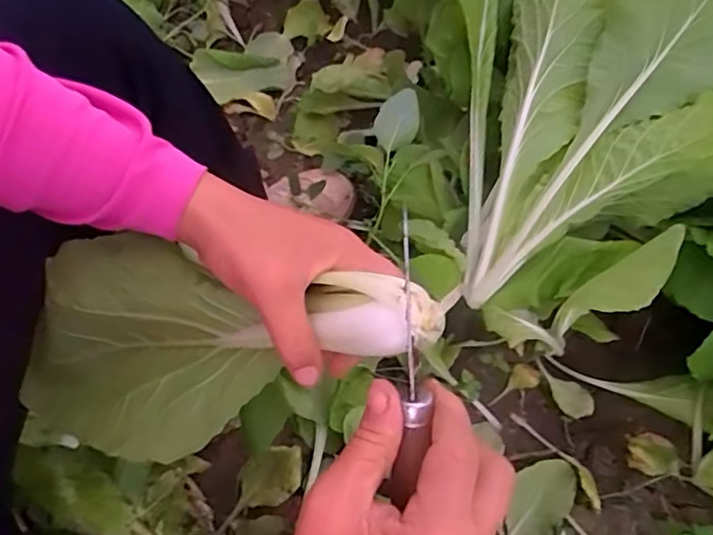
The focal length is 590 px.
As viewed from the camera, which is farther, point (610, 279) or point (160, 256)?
point (610, 279)

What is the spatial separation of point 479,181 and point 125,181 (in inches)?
16.57

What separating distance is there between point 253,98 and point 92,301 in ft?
1.752

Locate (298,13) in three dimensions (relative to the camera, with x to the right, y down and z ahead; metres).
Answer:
(-0.091, -0.396, 0.913)

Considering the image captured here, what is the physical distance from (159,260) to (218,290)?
4.3 centimetres

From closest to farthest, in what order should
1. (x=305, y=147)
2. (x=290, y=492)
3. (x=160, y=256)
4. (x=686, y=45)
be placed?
(x=160, y=256)
(x=686, y=45)
(x=290, y=492)
(x=305, y=147)

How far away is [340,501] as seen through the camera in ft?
0.763

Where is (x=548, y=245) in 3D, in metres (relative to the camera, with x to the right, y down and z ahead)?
(0.190, -0.022, 0.586)

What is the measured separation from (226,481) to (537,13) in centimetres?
57.0

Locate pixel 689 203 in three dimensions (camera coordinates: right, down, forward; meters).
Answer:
(0.341, -0.066, 0.606)

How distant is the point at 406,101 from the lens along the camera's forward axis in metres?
0.521

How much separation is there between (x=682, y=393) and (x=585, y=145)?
0.308 metres

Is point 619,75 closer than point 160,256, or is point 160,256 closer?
point 160,256

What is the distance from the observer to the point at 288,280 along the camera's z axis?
0.918 feet

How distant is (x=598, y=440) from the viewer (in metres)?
0.675

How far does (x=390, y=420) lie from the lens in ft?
0.810

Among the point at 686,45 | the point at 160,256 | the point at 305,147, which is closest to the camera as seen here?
the point at 160,256

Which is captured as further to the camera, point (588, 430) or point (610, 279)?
point (588, 430)

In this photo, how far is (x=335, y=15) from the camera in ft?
3.010

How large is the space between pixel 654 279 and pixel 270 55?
63.4cm

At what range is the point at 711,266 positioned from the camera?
1.803 feet

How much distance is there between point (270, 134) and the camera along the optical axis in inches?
31.93

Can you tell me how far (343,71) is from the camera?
80.3 centimetres
